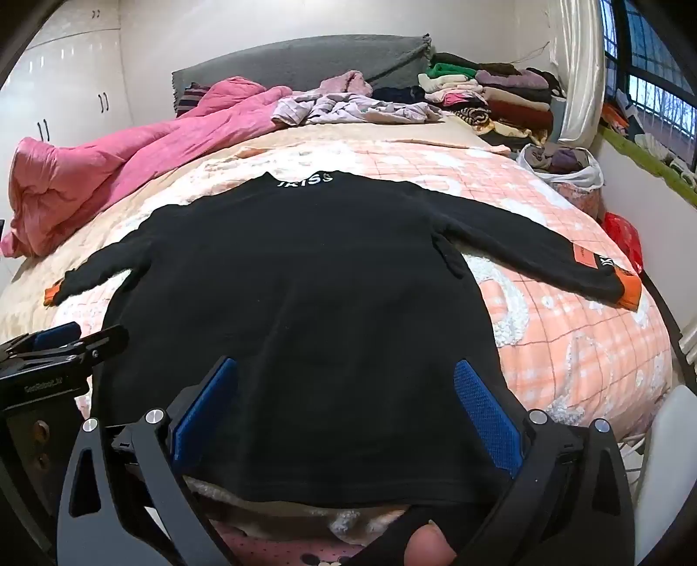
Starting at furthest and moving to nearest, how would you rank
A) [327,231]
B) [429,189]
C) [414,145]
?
[414,145]
[429,189]
[327,231]

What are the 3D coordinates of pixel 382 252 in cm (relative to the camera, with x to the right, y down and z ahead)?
(3.8, -3.6, 28.1)

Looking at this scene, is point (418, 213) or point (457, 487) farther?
point (418, 213)

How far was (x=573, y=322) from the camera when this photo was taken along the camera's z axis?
0.667ft

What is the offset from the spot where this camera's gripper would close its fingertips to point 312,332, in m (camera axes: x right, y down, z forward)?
(-0.028, 0.002, 0.084)

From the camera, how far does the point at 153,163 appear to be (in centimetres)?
71.3

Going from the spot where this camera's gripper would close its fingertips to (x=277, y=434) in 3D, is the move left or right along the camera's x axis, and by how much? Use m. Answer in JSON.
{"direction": "left", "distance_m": 0.049}

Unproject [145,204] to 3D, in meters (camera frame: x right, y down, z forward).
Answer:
(-0.469, -0.190, 0.472)

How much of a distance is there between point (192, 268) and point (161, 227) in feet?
0.53

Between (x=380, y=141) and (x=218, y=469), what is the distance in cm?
78.9

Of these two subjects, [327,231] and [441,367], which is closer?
[441,367]

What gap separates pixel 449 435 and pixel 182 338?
239 millimetres

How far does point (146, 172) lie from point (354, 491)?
1.06m

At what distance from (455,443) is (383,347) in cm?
9.3

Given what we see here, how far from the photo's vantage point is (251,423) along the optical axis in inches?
6.51

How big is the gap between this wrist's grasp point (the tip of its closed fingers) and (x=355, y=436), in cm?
7.1

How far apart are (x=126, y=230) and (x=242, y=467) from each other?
0.51 meters

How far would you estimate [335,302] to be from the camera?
0.770 feet

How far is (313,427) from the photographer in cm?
16.4

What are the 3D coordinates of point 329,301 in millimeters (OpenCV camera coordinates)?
(-15, 14, 235)

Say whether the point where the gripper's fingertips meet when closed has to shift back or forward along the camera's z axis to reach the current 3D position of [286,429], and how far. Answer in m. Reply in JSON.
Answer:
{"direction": "forward", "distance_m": 0.034}

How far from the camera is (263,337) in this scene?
0.21 m

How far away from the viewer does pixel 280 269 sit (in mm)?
268

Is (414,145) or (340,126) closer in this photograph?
(414,145)

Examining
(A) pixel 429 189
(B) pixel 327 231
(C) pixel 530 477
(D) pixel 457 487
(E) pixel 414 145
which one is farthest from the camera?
(E) pixel 414 145

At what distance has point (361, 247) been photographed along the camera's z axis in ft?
0.95

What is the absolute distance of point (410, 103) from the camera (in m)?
1.46
